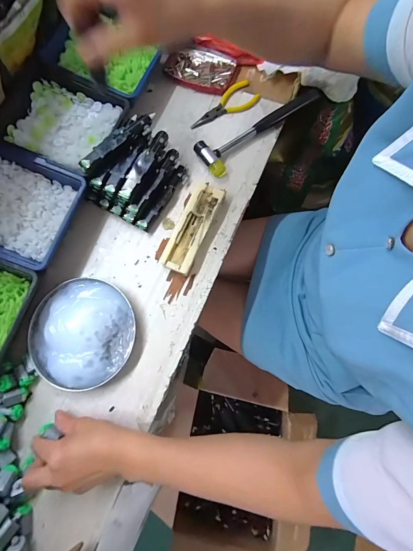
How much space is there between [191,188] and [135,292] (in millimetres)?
187

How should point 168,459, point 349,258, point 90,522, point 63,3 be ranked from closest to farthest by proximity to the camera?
1. point 63,3
2. point 349,258
3. point 168,459
4. point 90,522

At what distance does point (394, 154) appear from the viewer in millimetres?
241

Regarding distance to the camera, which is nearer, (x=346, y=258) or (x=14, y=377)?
(x=346, y=258)

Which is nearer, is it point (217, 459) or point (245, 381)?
point (217, 459)

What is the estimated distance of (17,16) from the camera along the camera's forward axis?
1.044 feet

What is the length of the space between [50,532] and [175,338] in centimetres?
26.9

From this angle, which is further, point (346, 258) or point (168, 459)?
point (168, 459)

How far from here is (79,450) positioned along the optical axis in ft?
1.034

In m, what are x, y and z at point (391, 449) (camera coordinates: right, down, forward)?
(0.134, 0.125, 0.225)

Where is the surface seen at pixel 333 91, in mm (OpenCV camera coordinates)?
(212, -311, 456)

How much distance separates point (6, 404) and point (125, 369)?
0.508 ft

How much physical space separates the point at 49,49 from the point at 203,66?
257mm

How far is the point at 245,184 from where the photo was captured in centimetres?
44.1

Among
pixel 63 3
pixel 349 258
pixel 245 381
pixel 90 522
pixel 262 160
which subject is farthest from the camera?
pixel 245 381

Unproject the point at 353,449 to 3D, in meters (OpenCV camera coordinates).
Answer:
(0.119, 0.140, 0.250)

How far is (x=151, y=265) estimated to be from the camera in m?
0.417

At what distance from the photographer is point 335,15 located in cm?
28.2

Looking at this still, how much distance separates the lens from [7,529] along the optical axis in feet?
1.084

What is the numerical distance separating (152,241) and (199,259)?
77 mm

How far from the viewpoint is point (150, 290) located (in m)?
0.410

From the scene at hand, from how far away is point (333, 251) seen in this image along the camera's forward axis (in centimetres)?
30.0

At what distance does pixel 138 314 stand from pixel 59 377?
0.128 metres
